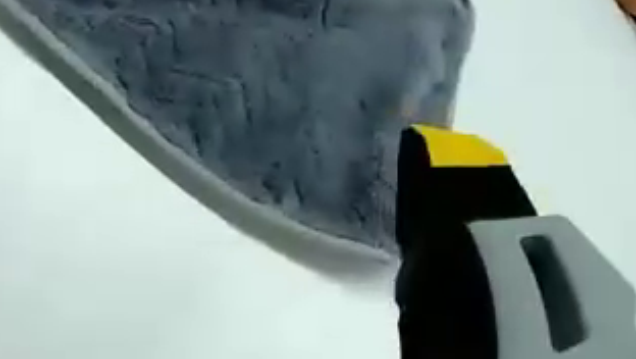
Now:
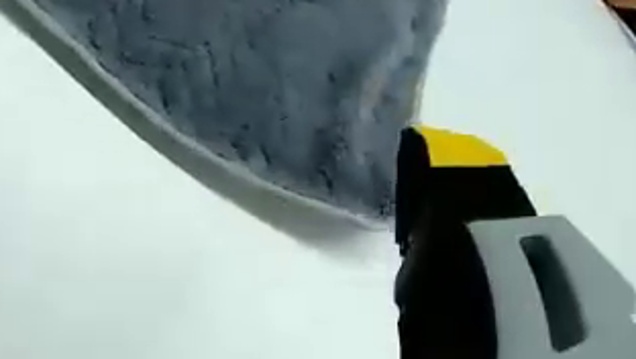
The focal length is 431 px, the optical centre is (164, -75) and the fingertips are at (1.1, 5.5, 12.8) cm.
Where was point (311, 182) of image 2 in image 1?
[345, 220]
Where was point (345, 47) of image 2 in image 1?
[373, 70]
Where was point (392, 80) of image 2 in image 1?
[422, 108]
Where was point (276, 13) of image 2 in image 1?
[308, 39]
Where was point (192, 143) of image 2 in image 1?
[224, 186]
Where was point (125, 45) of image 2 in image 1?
[154, 83]
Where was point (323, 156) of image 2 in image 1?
[357, 192]
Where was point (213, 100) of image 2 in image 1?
[245, 139]
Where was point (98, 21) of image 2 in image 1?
[126, 57]
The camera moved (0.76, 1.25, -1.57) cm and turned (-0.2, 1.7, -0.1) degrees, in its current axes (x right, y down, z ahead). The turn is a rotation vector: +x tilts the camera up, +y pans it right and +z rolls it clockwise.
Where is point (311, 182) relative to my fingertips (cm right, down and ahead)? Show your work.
Match in image 1: (345, 220)
Lens distortion: too large to triangulate
Depth by eye ~ 17.3 cm
Right of the camera ~ 7.1 cm
Down from the camera ~ 12.4 cm
From the fingertips = (right, down, depth) - fingertips = (7.1, 12.4, 17.3) - (1.1, 5.5, 12.8) = (6.0, 6.9, 4.5) cm
If I closed now, would that point be between the fingertips? no
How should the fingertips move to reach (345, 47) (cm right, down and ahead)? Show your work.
Match in image 1: (373, 70)
Lens distortion: too large to triangulate
Depth by eye ~ 25.5 cm
Right of the camera ~ 11.7 cm
Down from the camera ~ 7.9 cm
From the fingertips = (right, down, depth) - fingertips = (11.7, 7.9, 25.5) - (1.1, 5.5, 12.8) = (10.6, 2.4, 12.7) cm
If I closed now, would that point be between the fingertips? no
